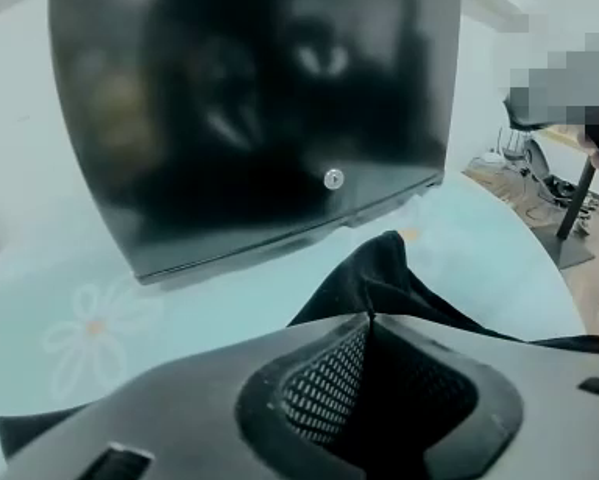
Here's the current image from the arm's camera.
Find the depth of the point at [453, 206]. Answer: Approx. 271 mm.
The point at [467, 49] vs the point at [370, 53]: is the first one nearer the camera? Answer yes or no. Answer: No.
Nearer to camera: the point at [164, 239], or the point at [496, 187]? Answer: The point at [164, 239].
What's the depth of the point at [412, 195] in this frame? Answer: Approx. 288 mm.
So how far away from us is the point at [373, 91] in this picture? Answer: Approx. 183 mm.
